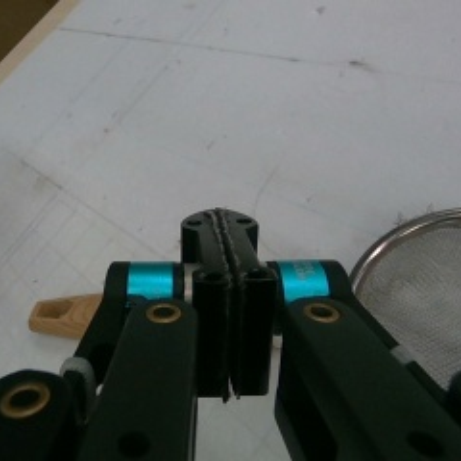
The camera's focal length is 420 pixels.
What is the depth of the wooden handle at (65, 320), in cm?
19.4
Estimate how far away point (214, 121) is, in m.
0.226
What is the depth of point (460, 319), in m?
0.126
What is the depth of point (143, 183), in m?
0.227
